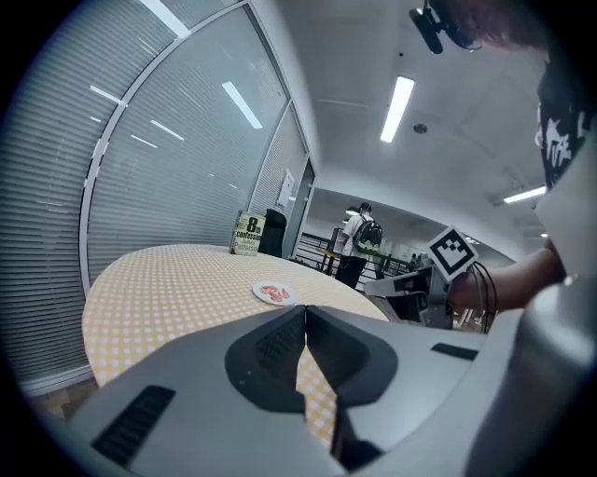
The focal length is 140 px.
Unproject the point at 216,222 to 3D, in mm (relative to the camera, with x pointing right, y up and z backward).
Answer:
(-601, 115, -937)

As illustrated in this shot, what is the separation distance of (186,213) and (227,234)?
0.41 metres

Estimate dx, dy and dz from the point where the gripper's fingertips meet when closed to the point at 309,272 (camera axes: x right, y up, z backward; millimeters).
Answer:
(51, -160, -741)

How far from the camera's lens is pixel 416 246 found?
3743 millimetres

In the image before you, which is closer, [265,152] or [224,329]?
[224,329]

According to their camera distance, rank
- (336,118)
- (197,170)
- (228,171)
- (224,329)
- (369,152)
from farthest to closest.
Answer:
(369,152)
(336,118)
(228,171)
(197,170)
(224,329)

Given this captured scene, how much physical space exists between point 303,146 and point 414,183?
2.66 metres

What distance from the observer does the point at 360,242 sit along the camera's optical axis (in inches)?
69.51

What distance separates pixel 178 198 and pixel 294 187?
170.8 cm

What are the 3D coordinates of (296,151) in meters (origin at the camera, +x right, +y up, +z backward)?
(-0.050, 1.229, -1.813)

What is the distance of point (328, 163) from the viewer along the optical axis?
10.172 ft

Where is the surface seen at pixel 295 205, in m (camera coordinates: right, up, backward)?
(-0.087, 0.637, -2.702)

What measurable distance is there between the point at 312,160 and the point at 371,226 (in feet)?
5.53

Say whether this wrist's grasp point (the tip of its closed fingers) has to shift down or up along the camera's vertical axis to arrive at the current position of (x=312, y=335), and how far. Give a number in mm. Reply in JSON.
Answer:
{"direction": "down", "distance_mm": 23}

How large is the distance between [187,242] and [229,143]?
718mm

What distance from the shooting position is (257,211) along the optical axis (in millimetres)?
1413

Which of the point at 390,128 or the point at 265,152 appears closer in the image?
the point at 265,152

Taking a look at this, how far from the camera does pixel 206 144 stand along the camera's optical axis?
65.0cm

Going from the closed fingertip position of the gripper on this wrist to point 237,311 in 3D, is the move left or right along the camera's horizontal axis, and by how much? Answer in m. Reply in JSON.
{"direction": "left", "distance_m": 0.158}

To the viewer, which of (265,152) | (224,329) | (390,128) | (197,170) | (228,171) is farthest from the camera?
(390,128)

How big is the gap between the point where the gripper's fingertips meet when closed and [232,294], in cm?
34.3

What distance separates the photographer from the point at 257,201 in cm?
135.8

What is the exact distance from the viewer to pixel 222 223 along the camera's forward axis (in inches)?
39.13

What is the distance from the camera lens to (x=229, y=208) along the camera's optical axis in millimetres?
1024

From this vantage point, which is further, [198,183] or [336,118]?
[336,118]

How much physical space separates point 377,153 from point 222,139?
11.034 ft

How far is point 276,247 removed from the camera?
1576 millimetres
